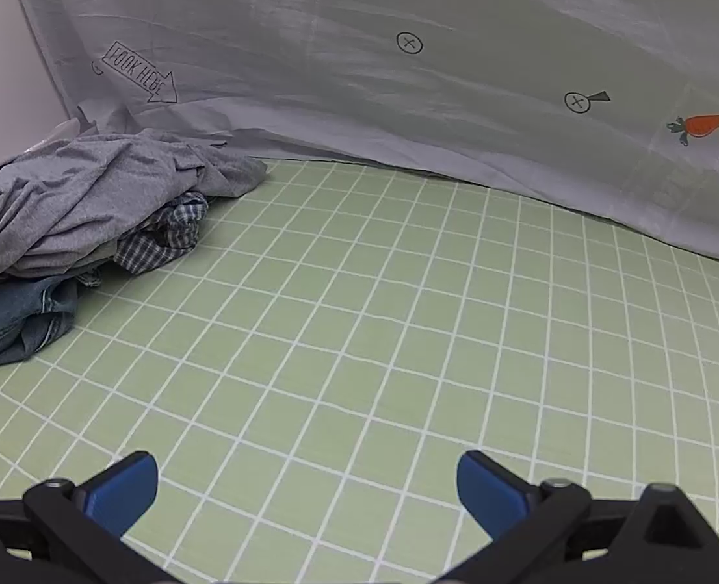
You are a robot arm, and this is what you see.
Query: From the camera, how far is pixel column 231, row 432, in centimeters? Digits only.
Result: 30.5
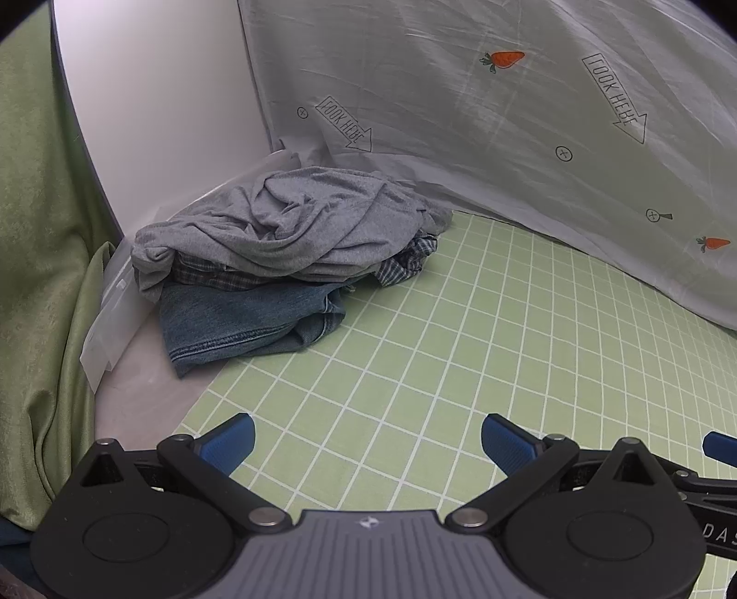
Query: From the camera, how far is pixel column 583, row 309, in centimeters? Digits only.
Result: 42.0
